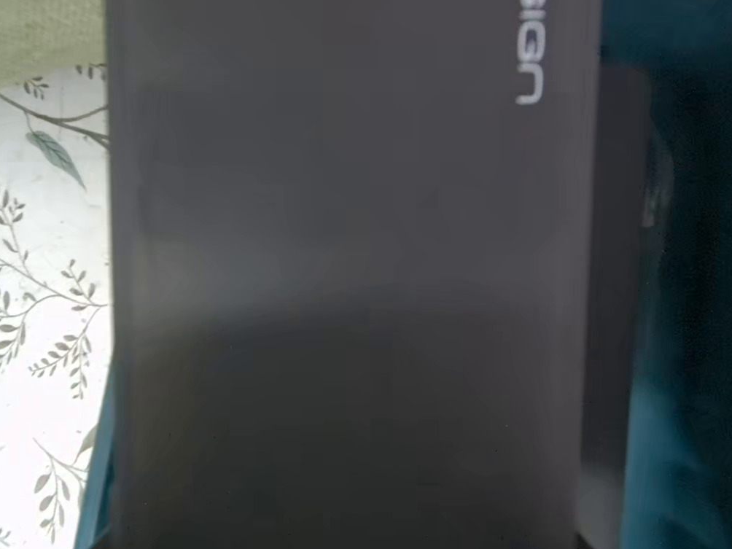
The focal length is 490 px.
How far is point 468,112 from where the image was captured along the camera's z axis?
0.07 meters

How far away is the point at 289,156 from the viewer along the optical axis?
2.71 inches

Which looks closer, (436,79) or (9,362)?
(436,79)

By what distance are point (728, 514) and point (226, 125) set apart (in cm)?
14.4

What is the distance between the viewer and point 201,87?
0.07 meters

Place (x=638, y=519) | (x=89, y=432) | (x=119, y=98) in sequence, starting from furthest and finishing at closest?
(x=89, y=432), (x=638, y=519), (x=119, y=98)

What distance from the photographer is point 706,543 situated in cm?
13.2

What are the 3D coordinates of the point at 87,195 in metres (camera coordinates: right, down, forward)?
(-0.123, -0.033, 0.208)

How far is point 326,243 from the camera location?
2.76 inches

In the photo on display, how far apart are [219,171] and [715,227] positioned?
0.473 ft

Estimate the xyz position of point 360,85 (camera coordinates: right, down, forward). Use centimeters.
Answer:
(-0.1, -2.5, 6.8)

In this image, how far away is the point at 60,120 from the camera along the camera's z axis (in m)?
0.21

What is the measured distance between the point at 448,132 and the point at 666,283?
123 mm

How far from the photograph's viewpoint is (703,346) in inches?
5.68

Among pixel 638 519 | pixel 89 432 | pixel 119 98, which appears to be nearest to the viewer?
pixel 119 98

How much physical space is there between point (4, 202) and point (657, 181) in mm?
264

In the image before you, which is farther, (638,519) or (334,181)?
(638,519)

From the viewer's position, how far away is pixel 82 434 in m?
0.20

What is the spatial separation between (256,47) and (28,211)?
0.651 ft

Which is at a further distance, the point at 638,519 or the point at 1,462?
the point at 1,462

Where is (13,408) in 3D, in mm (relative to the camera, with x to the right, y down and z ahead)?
(-152, 54, 203)

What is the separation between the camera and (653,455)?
153 mm

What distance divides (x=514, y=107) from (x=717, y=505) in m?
0.12
